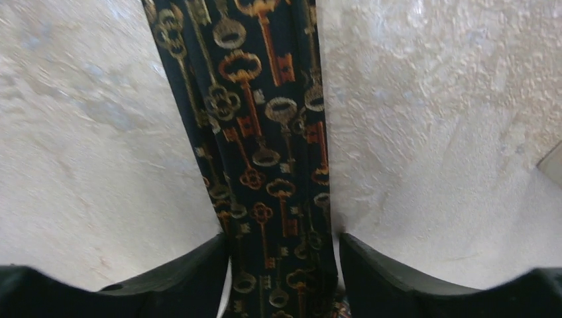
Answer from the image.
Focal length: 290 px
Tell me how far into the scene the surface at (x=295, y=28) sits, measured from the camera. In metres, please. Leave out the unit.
0.087
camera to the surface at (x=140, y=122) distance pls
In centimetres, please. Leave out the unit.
10.9
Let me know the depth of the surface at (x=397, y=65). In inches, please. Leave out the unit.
3.9
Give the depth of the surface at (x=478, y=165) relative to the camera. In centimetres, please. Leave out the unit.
12.7
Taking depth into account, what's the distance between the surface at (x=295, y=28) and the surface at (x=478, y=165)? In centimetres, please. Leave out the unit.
10.1
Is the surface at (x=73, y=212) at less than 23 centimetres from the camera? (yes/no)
yes
